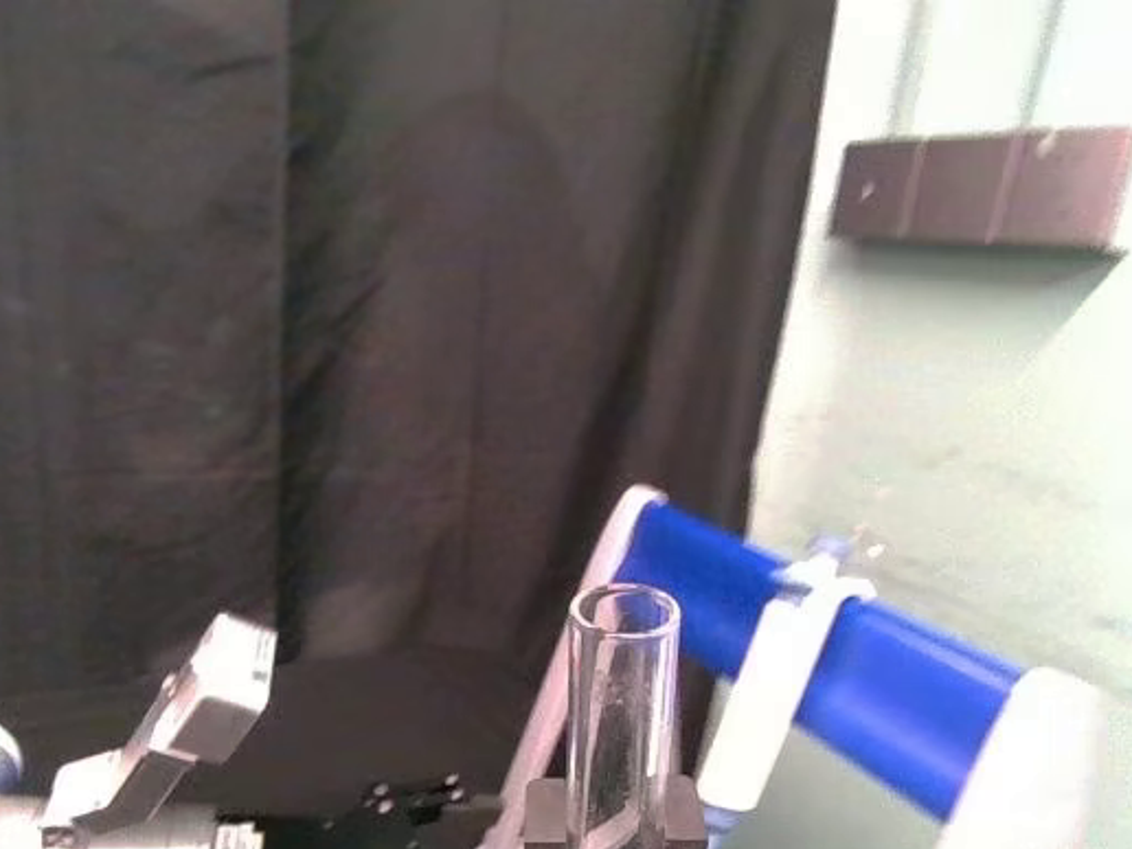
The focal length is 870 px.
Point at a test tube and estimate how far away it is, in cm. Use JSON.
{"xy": [621, 608], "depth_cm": 13.0}
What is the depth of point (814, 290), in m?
0.893
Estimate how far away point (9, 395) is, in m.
0.653
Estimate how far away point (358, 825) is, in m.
0.435
